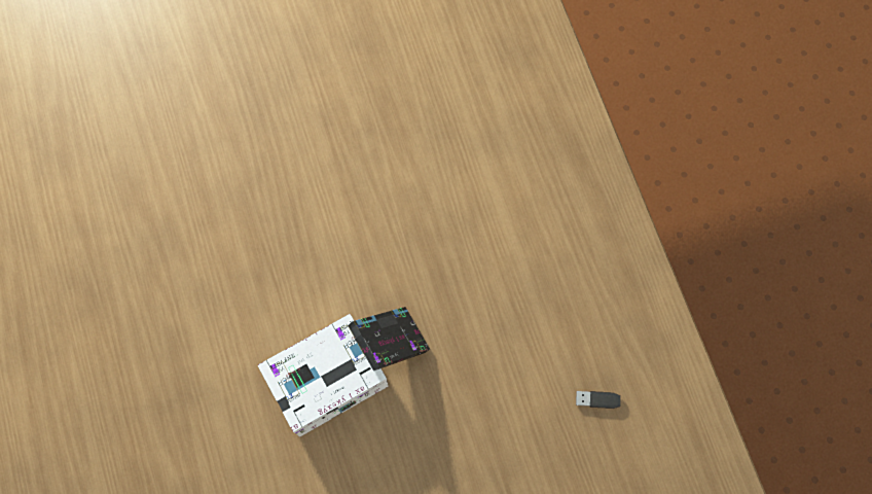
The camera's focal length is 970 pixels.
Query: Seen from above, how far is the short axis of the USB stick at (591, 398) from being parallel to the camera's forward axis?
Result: 4 degrees
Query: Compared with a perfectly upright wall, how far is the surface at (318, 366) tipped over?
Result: 90 degrees
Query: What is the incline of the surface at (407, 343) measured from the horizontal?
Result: 48 degrees
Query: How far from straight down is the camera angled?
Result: 16 degrees
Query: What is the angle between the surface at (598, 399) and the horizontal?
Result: 2 degrees
